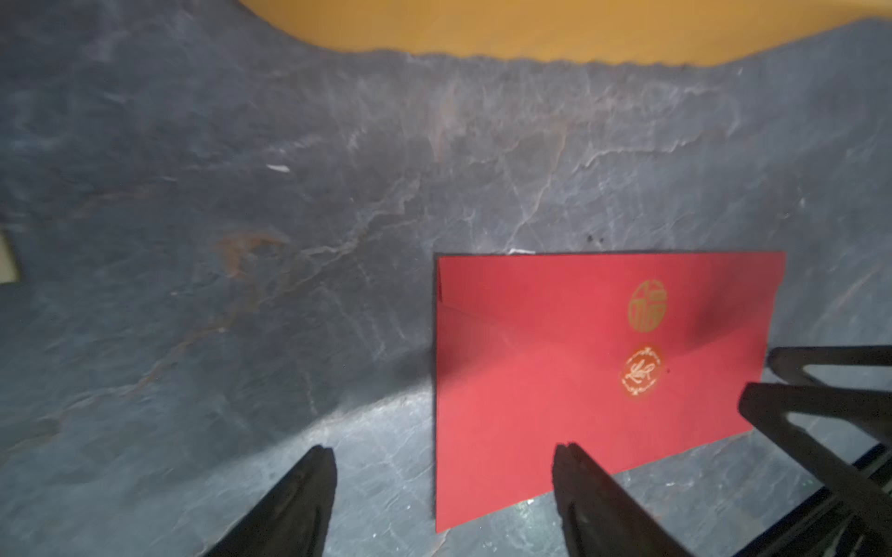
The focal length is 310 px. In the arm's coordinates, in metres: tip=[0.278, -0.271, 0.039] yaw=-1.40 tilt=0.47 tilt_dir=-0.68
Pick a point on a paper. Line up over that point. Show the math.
Paper: pixel (605, 352)
Going straight down, the gripper lands at: (415, 402)
Offset right in the picture ≈ 0.097 m
Offset up in the picture ≈ 0.007 m
Picture right, in the arm's axes = (cos(yaw), sin(yaw)) = (cos(-1.40), sin(-1.40)) = (0.170, -0.985)
Picture up, in the arm's axes = (-sin(yaw), cos(yaw)) = (0.985, 0.170)
Move = offset right × picture right + offset up × picture up = 0.097 × (0.170, -0.985) + 0.007 × (0.985, 0.170) = (0.023, -0.094) m
New position = tip + move = (0.278, -0.271) + (0.023, -0.094) = (0.301, -0.365) m
Distance to move = √(0.023² + (-0.094)²) = 0.097 m
Lined up already (within 0.02 m)? 0.097 ≥ 0.02, so no
